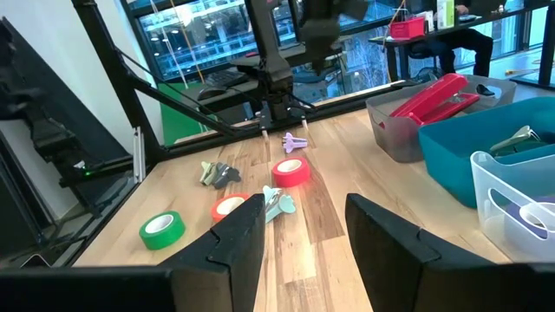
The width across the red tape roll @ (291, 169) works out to 6 cm.
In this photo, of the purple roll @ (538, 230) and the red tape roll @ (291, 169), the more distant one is the red tape roll.
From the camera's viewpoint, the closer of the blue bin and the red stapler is the blue bin.
